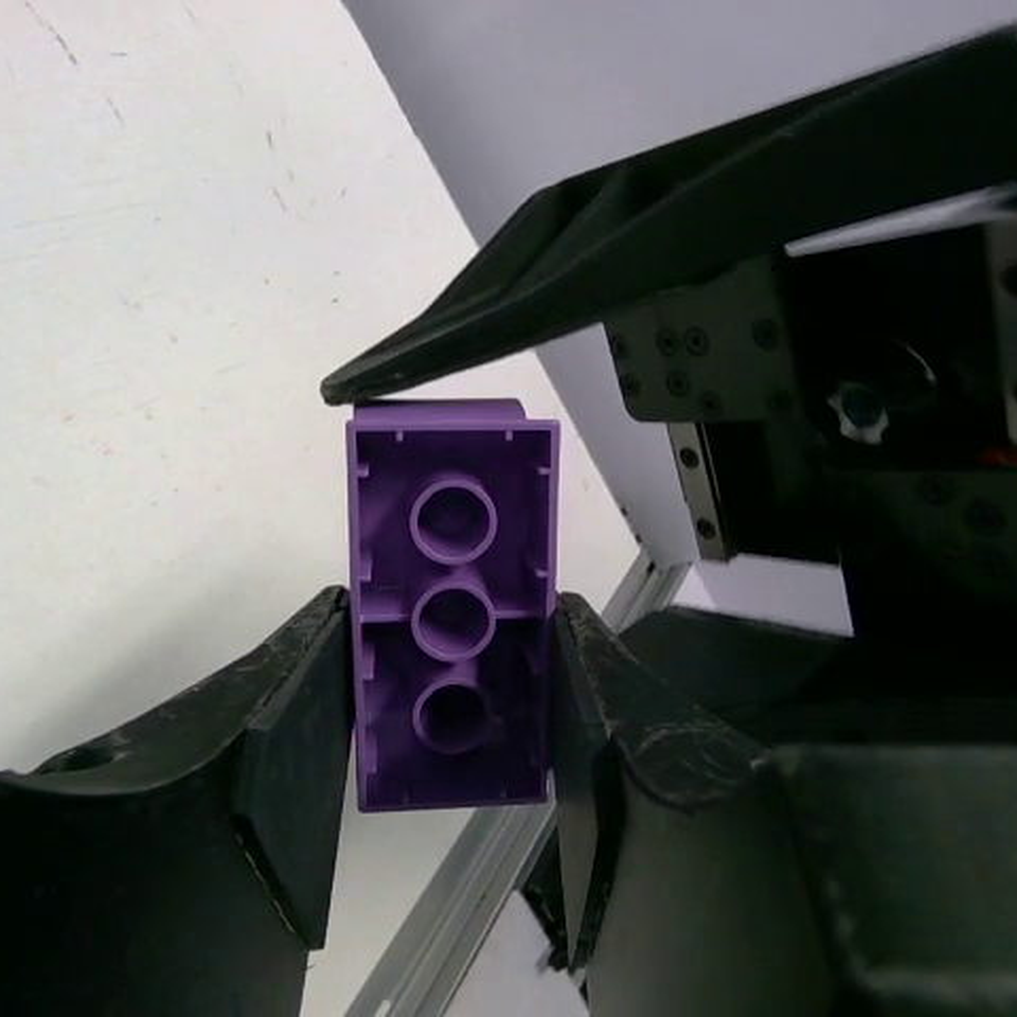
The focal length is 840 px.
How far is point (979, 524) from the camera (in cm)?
15.6
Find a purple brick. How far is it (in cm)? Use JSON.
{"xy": [450, 477], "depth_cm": 12.7}
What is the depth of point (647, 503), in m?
0.776
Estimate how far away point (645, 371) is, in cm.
19.9
